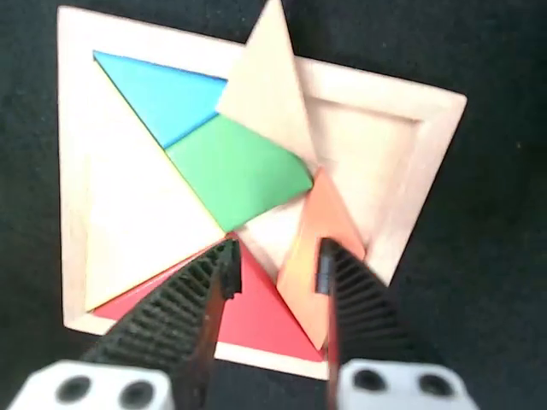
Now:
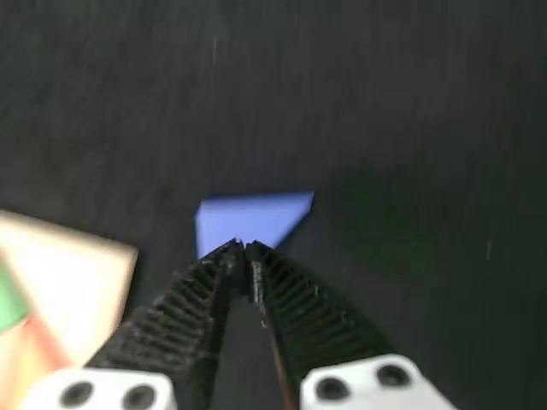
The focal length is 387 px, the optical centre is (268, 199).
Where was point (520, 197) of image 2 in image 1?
out of view
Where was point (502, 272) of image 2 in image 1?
out of view
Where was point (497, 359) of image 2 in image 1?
out of view
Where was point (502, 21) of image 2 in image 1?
out of view
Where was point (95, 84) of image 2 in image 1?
out of view
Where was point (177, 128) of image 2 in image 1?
out of view
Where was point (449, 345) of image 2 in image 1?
out of view
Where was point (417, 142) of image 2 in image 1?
out of view
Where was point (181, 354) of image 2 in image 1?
on the gripper
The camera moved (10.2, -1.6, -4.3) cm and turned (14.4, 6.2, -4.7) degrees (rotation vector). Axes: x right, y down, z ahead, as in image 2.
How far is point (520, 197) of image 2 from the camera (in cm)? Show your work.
Same point in image 1: out of view, so can't triangulate
Depth by eye ≈ 17.3 cm
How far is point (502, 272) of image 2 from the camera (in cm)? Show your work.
Same point in image 1: out of view, so can't triangulate
Depth by eye ≈ 17.8 cm
